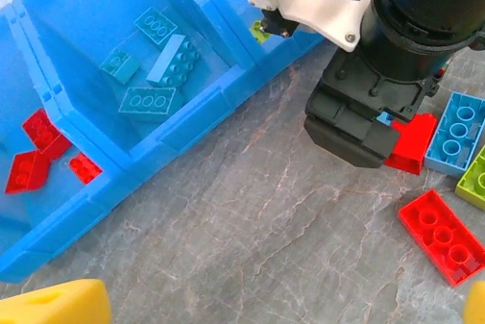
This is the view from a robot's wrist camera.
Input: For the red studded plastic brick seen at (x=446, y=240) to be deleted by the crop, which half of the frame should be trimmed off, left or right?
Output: right
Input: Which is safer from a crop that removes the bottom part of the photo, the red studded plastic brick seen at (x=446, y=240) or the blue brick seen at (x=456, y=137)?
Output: the blue brick
